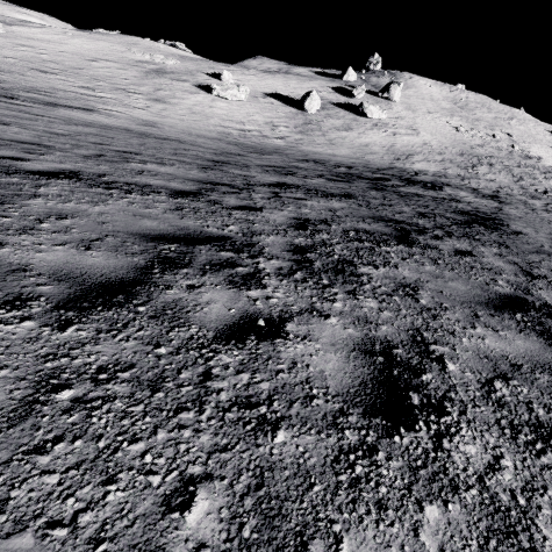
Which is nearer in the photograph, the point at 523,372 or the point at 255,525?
the point at 255,525

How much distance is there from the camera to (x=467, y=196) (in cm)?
1959

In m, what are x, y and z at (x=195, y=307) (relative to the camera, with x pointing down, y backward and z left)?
(0.24, -2.89, 0.64)

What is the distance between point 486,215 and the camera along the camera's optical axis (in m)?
14.1

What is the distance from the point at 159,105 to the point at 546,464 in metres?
32.0

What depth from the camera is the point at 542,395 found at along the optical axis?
3.02 metres

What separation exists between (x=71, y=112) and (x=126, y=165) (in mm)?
11782

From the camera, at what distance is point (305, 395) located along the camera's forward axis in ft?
7.42

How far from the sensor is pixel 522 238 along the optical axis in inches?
424

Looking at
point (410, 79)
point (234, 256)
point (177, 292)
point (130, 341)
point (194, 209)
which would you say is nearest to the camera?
point (130, 341)

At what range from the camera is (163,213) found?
5052 mm

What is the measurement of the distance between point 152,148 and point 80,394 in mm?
11020

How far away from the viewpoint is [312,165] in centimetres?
1813

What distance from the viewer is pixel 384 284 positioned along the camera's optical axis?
4536mm

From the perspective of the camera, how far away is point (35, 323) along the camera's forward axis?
7.14 ft

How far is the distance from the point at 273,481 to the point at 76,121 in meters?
15.6

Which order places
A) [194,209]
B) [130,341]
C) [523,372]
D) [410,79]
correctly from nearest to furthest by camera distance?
1. [130,341]
2. [523,372]
3. [194,209]
4. [410,79]

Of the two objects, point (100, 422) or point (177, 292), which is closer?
point (100, 422)

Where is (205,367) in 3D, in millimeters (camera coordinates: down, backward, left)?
(556, -2246, 439)

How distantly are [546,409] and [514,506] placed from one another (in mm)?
1206

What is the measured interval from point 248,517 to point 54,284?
2124mm

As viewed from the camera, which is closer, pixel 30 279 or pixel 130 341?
pixel 130 341

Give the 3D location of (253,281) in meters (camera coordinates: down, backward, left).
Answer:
(0.05, -3.65, 0.23)
